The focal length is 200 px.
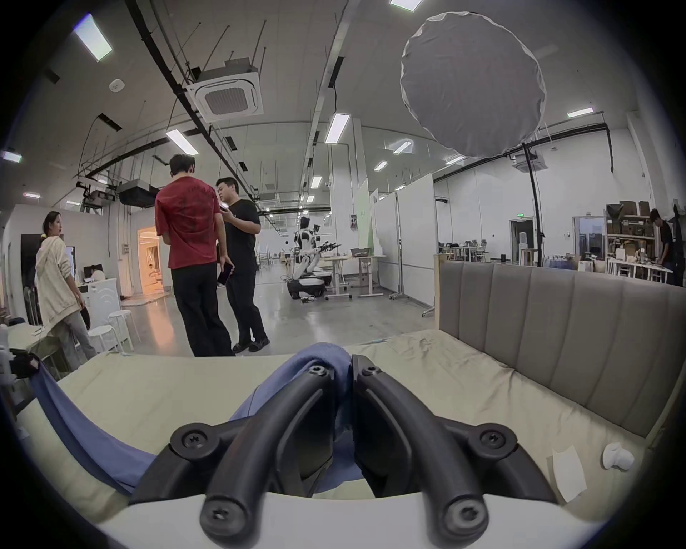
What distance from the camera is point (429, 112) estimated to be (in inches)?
32.80

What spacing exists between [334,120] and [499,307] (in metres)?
4.149

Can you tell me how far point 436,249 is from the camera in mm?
2343

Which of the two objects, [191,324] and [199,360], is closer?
[199,360]

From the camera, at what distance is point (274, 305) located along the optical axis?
11.769ft

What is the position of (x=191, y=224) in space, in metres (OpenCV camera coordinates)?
(-0.921, -0.304, 0.993)

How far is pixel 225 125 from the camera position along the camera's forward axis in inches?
185.33

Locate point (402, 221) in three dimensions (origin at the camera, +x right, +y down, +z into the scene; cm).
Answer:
(94.5, -85.5, 307.4)

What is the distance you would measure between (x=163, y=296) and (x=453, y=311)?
704.5 centimetres

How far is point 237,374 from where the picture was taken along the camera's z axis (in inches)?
25.34

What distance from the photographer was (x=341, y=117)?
10.271 feet

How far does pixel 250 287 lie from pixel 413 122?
7.402m

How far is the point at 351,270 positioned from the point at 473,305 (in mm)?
5038

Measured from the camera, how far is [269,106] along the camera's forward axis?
4.304m

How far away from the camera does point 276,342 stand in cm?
202.2

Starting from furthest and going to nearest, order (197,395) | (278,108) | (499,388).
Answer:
(278,108) > (197,395) > (499,388)

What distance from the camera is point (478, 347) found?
66.0cm

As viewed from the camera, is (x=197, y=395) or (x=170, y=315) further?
(x=170, y=315)

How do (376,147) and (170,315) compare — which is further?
(376,147)

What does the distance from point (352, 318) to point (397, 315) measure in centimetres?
60.3

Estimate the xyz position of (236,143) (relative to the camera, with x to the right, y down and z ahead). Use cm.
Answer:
(-392.4, -481.8, 580.2)

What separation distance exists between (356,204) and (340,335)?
123.73 inches

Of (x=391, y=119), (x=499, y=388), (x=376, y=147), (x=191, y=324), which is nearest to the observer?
(x=499, y=388)
